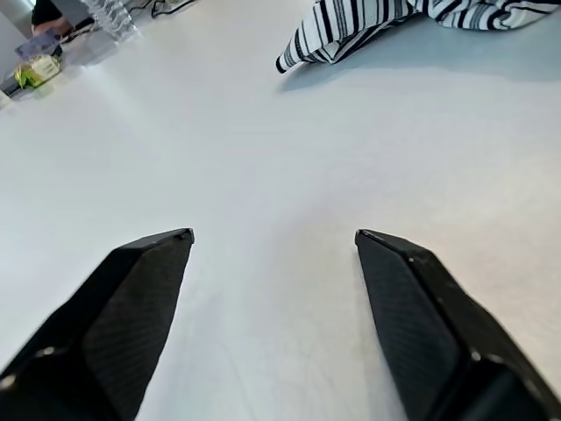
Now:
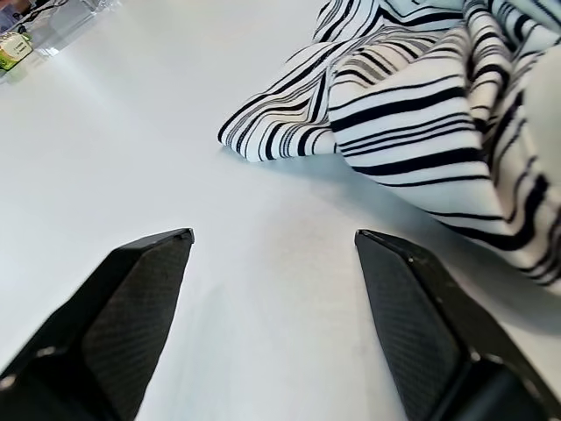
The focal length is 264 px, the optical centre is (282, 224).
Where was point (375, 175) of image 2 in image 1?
moved
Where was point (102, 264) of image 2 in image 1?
on the gripper
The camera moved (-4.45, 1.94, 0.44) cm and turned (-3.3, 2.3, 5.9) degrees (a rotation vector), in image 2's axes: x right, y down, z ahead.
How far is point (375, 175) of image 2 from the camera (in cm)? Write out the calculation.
Same point in image 1: it moved, so can't triangulate
Estimated depth ≈ 9.8 cm
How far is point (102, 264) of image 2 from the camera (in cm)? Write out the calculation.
Same point in image 1: it moves with the camera, so can't triangulate
Estimated depth ≈ 6.5 cm
